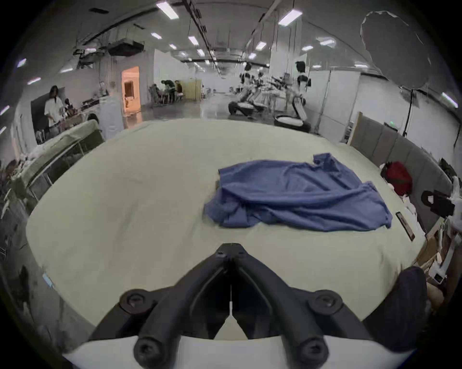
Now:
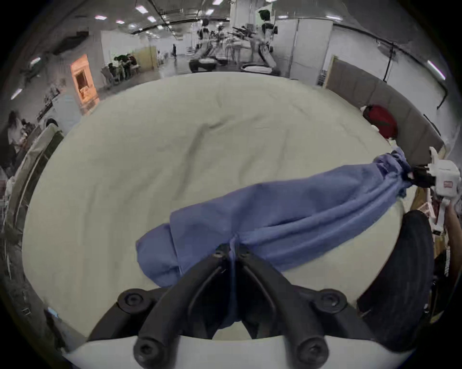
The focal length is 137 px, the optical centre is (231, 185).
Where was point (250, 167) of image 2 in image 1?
[266, 226]
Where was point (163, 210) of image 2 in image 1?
[196, 244]
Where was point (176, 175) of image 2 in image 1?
[209, 220]
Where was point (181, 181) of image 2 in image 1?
[212, 226]
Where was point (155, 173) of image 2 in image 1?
[193, 214]
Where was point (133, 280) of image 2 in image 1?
[158, 287]
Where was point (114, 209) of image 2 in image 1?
[154, 231]
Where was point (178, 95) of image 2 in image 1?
[217, 144]
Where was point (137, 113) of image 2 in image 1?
[181, 152]
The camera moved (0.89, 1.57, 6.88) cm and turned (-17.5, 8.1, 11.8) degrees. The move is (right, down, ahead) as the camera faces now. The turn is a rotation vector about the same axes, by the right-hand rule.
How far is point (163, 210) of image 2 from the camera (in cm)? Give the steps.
In image 1: (196, 244)
Lens distortion: too large to triangulate
Depth: about 15.4 cm
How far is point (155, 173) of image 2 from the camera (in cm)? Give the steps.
In image 1: (193, 214)
Lens distortion: too large to triangulate
Depth: about 18.5 cm
